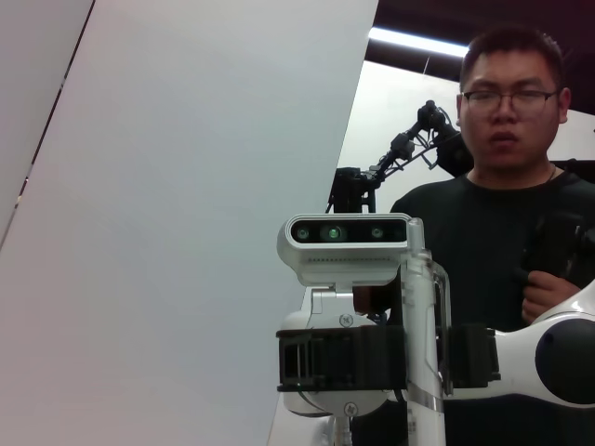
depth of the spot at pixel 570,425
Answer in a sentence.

The spot at pixel 570,425 appears at a camera distance of 73 cm.

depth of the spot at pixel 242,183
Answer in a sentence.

The spot at pixel 242,183 appears at a camera distance of 77 cm.

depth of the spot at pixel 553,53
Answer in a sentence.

The spot at pixel 553,53 appears at a camera distance of 77 cm.

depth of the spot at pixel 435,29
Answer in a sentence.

The spot at pixel 435,29 appears at a camera distance of 366 cm.

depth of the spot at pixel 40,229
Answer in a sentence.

The spot at pixel 40,229 appears at a camera distance of 74 cm.

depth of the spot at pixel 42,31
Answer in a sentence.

The spot at pixel 42,31 appears at a camera distance of 68 cm.

